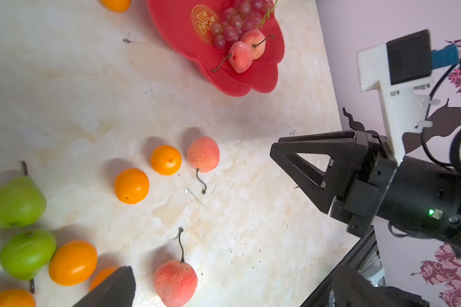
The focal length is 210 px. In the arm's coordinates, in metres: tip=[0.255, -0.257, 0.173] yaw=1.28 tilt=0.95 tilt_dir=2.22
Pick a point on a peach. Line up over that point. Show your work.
Peach: at (202, 152)
Spot straight below the gripper: (127, 245)
Gap right in the picture ≈ 0.061 m
Gap up in the picture ≈ 0.095 m
Picture right, in the arm's axes = (cos(yaw), sin(yaw)) = (cos(1.28), sin(1.28)) = (0.287, 0.958)
Picture up, in the arm's axes = (-sin(yaw), cos(yaw)) = (-0.958, 0.287)
Move = gap right × picture right + gap up × picture up = 0.061 × (0.287, 0.958) + 0.095 × (-0.958, 0.287) = (-0.074, 0.086) m
Target = tip + move = (0.255, -0.257) + (-0.074, 0.086) = (0.181, -0.171) m
Length of the move = √((-0.074)² + 0.086²) = 0.113 m
Already lined up (within 0.02 m)? 0.113 ≥ 0.02, so no
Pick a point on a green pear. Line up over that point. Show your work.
Green pear: at (15, 207)
Spot straight below the gripper: (127, 245)
Gap right in the picture ≈ -0.085 m
Gap up in the picture ≈ 0.032 m
Picture right, in the arm's axes = (cos(yaw), sin(yaw)) = (cos(1.28), sin(1.28)) = (0.287, 0.958)
Picture up, in the arm's axes = (-sin(yaw), cos(yaw)) = (-0.958, 0.287)
Move = gap right × picture right + gap up × picture up = -0.085 × (0.287, 0.958) + 0.032 × (-0.958, 0.287) = (-0.055, -0.072) m
Target = tip + move = (0.255, -0.257) + (-0.055, -0.072) = (0.200, -0.329) m
Length of the move = √((-0.055)² + (-0.072)²) = 0.091 m
Already lined up (within 0.02 m)? 0.091 ≥ 0.02, so no
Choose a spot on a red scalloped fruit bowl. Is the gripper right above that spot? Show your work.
Red scalloped fruit bowl: at (185, 3)
Spot straight below the gripper: (127, 245)
Gap right in the picture ≈ 0.041 m
Gap up in the picture ≈ 0.308 m
Picture right, in the arm's axes = (cos(yaw), sin(yaw)) = (cos(1.28), sin(1.28)) = (0.287, 0.958)
Picture up, in the arm's axes = (-sin(yaw), cos(yaw)) = (-0.958, 0.287)
Move = gap right × picture right + gap up × picture up = 0.041 × (0.287, 0.958) + 0.308 × (-0.958, 0.287) = (-0.283, 0.128) m
Target = tip + move = (0.255, -0.257) + (-0.283, 0.128) = (-0.028, -0.129) m
Length of the move = √((-0.283)² + 0.128²) = 0.311 m
Lined up (within 0.02 m)? 0.311 ≥ 0.02, so no
